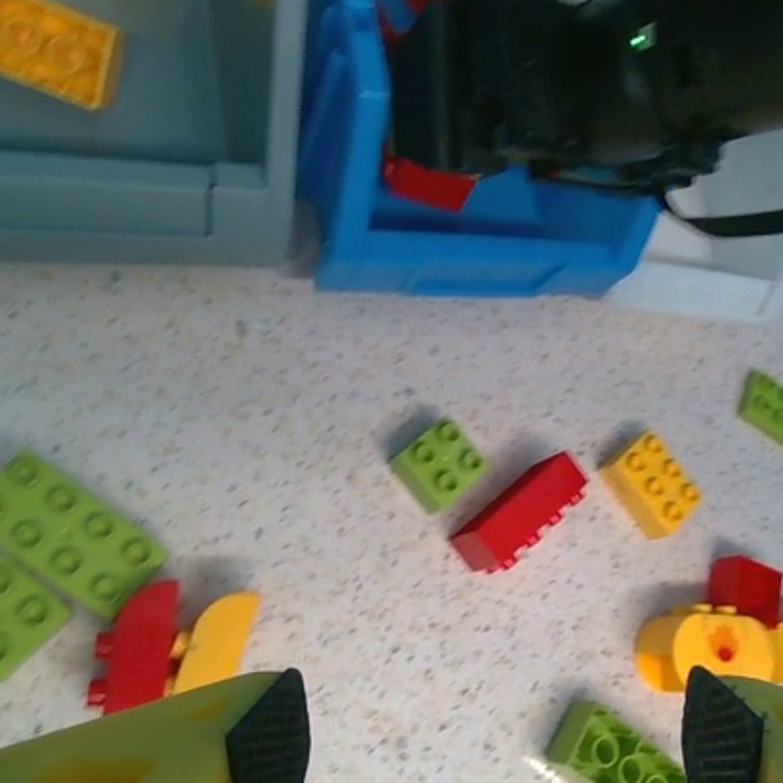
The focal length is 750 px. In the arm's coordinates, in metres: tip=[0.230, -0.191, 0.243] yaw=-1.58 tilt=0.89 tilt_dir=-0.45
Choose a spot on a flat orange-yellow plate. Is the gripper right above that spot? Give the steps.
Flat orange-yellow plate: pixel (44, 44)
Spot straight below the gripper: (226, 685)
Error right in the image ≈ -0.103 m
Error up in the image ≈ 0.248 m
Image right, in the arm's axes = (cos(yaw), sin(yaw)) = (cos(-1.58), sin(-1.58)) = (-0.009, -1.000)
Image up, in the arm's axes = (-sin(yaw), cos(yaw)) = (1.000, -0.009)
Move = error right × image right + error up × image up = -0.103 × (-0.009, -1.000) + 0.248 × (1.000, -0.009) = (0.249, 0.101) m
New position = tip + move = (0.230, -0.191) + (0.249, 0.101) = (0.479, -0.090) m
Distance to move = √(0.249² + 0.101²) = 0.269 m
Lined up (within 0.02 m)? 0.269 ≥ 0.02, so no
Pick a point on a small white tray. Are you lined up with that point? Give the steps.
Small white tray: pixel (745, 268)
Spot straight below the gripper: (226, 685)
Error right in the image ≈ 0.262 m
Error up in the image ≈ 0.235 m
Image right, in the arm's axes = (cos(yaw), sin(yaw)) = (cos(-1.58), sin(-1.58)) = (-0.009, -1.000)
Image up, in the arm's axes = (-sin(yaw), cos(yaw)) = (1.000, -0.009)
Move = error right × image right + error up × image up = 0.262 × (-0.009, -1.000) + 0.235 × (1.000, -0.009) = (0.233, -0.264) m
New position = tip + move = (0.230, -0.191) + (0.233, -0.264) = (0.463, -0.455) m
Distance to move = √(0.233² + (-0.264)²) = 0.352 m
Lined up (within 0.02 m)? 0.352 ≥ 0.02, so no
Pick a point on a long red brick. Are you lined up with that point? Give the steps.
Long red brick: pixel (520, 514)
Spot straight below the gripper: (226, 685)
Error right in the image ≈ 0.113 m
Error up in the image ≈ 0.074 m
Image right, in the arm's axes = (cos(yaw), sin(yaw)) = (cos(-1.58), sin(-1.58)) = (-0.009, -1.000)
Image up, in the arm's axes = (-sin(yaw), cos(yaw)) = (1.000, -0.009)
Move = error right × image right + error up × image up = 0.113 × (-0.009, -1.000) + 0.074 × (1.000, -0.009) = (0.073, -0.114) m
New position = tip + move = (0.230, -0.191) + (0.073, -0.114) = (0.303, -0.305) m
Distance to move = √(0.073² + (-0.114)²) = 0.135 m
Lined up (within 0.02 m)? 0.135 ≥ 0.02, so no
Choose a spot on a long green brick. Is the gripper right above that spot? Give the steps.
Long green brick: pixel (62, 533)
Spot straight below the gripper: (226, 685)
Error right in the image ≈ -0.064 m
Error up in the image ≈ 0.051 m
Image right, in the arm's axes = (cos(yaw), sin(yaw)) = (cos(-1.58), sin(-1.58)) = (-0.009, -1.000)
Image up, in the arm's axes = (-sin(yaw), cos(yaw)) = (1.000, -0.009)
Move = error right × image right + error up × image up = -0.064 × (-0.009, -1.000) + 0.051 × (1.000, -0.009) = (0.052, 0.064) m
New position = tip + move = (0.230, -0.191) + (0.052, 0.064) = (0.282, -0.127) m
Distance to move = √(0.052² + 0.064²) = 0.082 m
Lined up (within 0.02 m)? 0.082 ≥ 0.02, so no
